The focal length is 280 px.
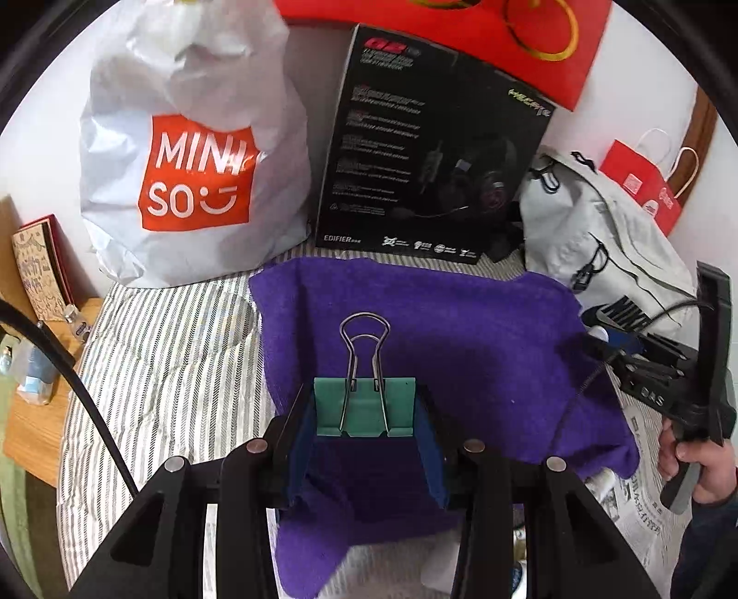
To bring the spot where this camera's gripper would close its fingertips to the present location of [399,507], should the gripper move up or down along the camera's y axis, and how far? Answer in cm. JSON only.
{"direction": "down", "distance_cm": 8.7}

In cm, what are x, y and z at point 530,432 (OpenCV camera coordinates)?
(14.6, 9.9, 20.4)

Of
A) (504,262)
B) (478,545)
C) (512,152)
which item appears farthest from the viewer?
(504,262)

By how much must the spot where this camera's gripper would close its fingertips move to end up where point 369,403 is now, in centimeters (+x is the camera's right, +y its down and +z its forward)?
(0.2, -0.1, -1.9)

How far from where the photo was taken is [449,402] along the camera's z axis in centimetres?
21.0

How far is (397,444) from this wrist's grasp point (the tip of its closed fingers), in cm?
7.7

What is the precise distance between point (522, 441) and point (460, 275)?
165 mm

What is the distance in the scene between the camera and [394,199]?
263mm

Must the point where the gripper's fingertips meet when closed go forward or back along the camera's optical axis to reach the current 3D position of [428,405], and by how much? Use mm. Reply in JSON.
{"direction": "back", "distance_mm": 32}

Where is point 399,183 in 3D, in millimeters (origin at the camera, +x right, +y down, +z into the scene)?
(33, -132, 248)

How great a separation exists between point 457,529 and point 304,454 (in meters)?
0.15

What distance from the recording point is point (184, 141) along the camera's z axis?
125mm

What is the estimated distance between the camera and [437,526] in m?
0.14

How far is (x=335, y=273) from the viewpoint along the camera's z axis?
236 mm

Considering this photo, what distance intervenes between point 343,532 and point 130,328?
0.24m

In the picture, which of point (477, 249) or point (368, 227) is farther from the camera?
point (477, 249)

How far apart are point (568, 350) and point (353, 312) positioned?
25.6 cm

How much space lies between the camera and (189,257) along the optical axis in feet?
0.65

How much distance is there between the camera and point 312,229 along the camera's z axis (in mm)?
308

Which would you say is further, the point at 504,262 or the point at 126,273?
the point at 504,262

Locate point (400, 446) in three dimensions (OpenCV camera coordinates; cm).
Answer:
(2.4, 8.8, 18.1)

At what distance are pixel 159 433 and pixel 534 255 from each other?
0.45m

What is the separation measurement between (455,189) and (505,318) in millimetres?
147

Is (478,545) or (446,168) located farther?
(446,168)

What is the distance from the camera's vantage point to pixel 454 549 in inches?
5.55

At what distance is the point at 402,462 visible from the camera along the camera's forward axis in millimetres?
174

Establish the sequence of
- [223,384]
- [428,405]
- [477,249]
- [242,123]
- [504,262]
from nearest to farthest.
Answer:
[428,405] → [242,123] → [223,384] → [477,249] → [504,262]
